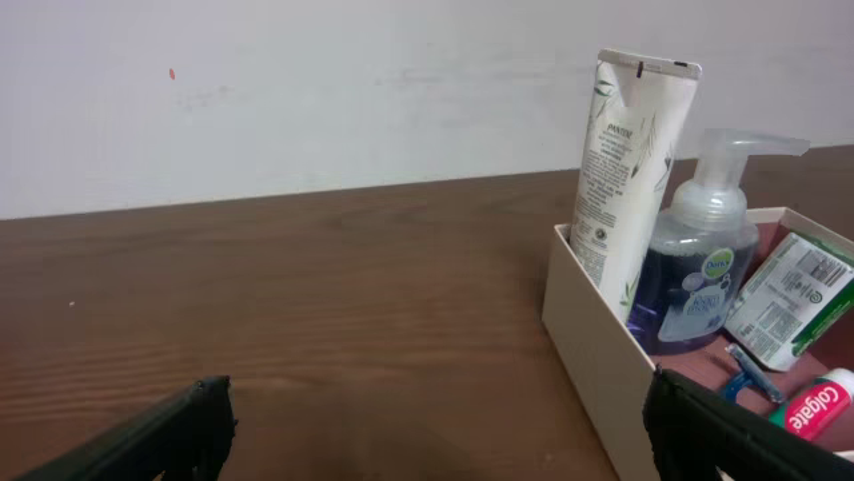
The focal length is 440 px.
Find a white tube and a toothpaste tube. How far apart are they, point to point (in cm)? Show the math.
White tube: pixel (645, 87), depth ≈ 23.3 cm
Toothpaste tube: pixel (819, 402), depth ≈ 26.4 cm
Offset across the image ≈ 22.0 cm
Depth offset = 26.4 − 23.3 = 3.1 cm
Straight-line distance = √(offset across the image² + depth offset²) = √(22.0² + 3.1²) = 22.2 cm
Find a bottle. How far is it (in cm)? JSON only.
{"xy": [703, 241], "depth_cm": 27.6}
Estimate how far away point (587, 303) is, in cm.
26.6
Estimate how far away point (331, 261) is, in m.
0.457
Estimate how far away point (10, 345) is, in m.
0.361
